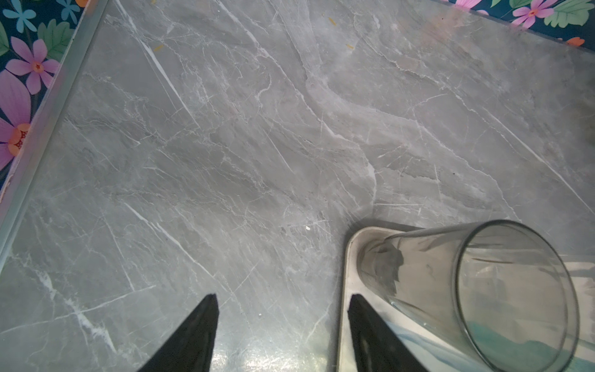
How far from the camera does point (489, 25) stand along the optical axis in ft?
1.216

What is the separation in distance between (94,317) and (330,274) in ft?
0.814

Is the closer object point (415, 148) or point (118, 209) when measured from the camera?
point (118, 209)

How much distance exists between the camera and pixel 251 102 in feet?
0.904

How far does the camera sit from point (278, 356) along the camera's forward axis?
22.4 centimetres

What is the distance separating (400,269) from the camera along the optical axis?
171 millimetres

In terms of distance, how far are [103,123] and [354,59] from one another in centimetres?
34.2

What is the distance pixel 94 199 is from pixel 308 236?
240 mm

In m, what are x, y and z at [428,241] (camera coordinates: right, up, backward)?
(0.105, -0.037, -0.152)

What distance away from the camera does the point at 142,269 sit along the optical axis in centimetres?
22.1

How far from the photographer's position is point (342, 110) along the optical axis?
294 mm

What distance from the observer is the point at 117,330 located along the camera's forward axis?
20.8 cm

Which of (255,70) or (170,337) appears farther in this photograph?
(255,70)

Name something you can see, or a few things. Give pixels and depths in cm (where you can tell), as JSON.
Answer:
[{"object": "tray", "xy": [349, 245], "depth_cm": 24.9}, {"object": "smoky grey glass", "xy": [482, 290]}]

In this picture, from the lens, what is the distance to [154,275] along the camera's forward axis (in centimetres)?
22.1

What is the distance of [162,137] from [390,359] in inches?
10.99

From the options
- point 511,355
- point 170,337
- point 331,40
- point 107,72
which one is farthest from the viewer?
point 331,40

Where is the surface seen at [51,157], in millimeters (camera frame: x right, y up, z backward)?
(-257, 31, -229)
